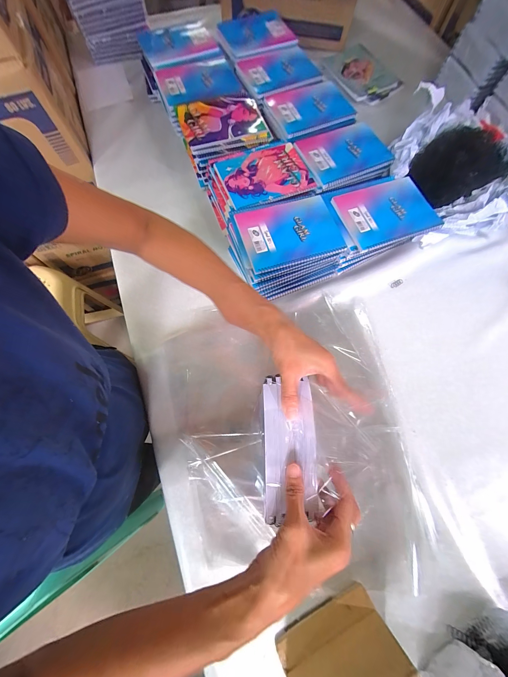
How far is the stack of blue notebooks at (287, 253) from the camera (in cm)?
55.4
